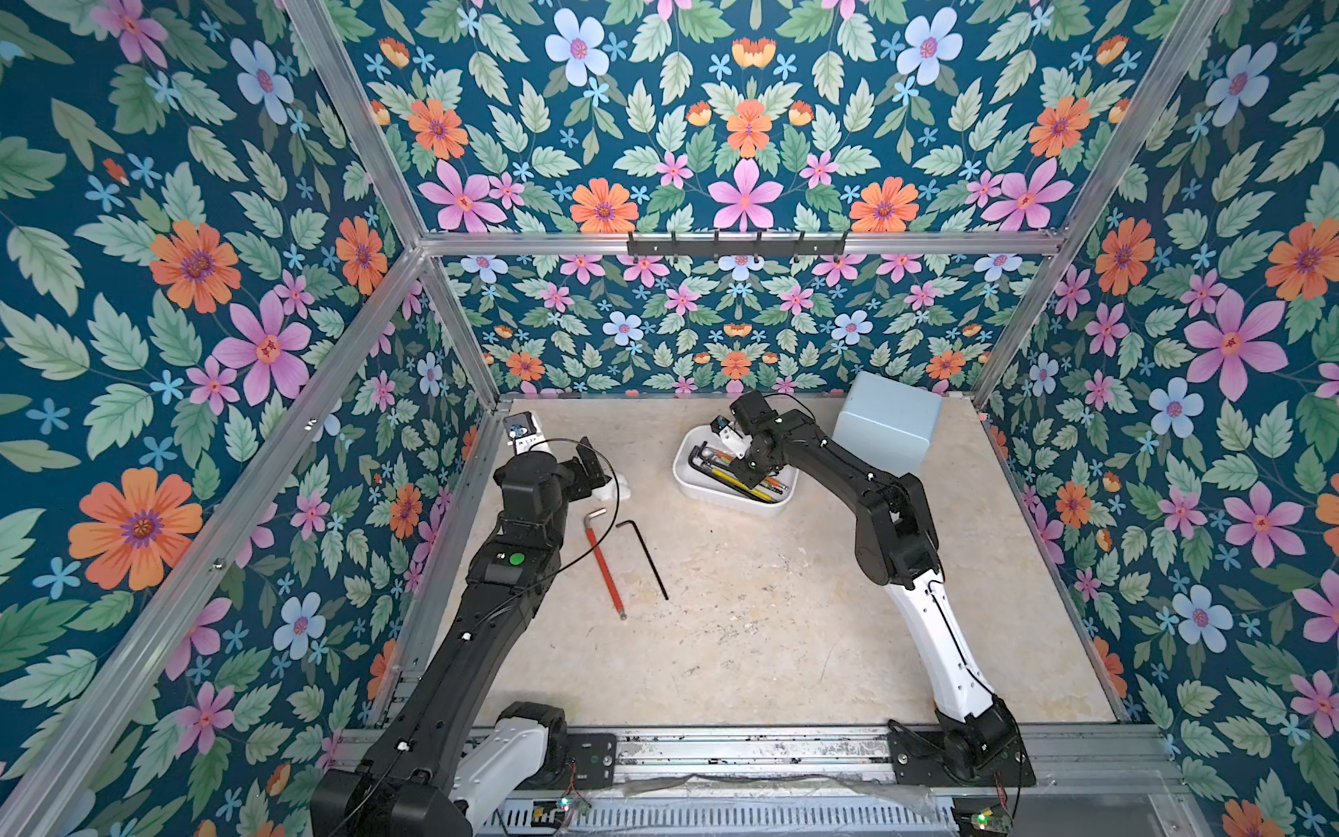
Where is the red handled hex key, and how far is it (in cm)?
(589, 532), 100.0 cm
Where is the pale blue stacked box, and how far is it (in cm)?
(894, 424), 95.7 cm
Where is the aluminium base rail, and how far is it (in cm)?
(906, 767), 74.5 cm
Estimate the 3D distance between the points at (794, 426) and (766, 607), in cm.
33.7
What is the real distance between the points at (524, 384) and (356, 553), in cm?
53.8
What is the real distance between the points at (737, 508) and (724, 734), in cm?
38.9
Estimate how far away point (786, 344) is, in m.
1.157
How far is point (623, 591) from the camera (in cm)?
92.9
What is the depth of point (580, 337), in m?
1.134
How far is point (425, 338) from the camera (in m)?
1.015
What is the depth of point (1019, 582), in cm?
94.1
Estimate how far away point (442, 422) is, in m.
1.085
